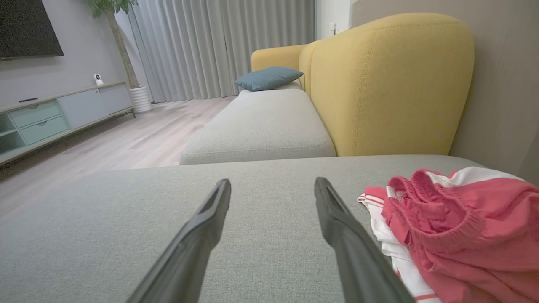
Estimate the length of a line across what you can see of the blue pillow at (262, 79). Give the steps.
Actual size: about 52.1 cm
Edges: (240, 86), (298, 70)
Size in pixels = sqrt((298 - 240)^2 + (86 - 70)^2) = 60 px
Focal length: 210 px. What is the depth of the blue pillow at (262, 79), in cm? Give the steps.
Distance = focal length * actual size / size in pixels = 210 * 52.1 / 60 = 182.3 cm
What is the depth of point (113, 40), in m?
2.957
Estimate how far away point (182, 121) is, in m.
2.482
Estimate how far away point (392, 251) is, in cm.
24.3
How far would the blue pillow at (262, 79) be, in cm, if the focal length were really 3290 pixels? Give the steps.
Distance = focal length * actual size / size in pixels = 3290 * 52.1 / 60 = 2856.8 cm
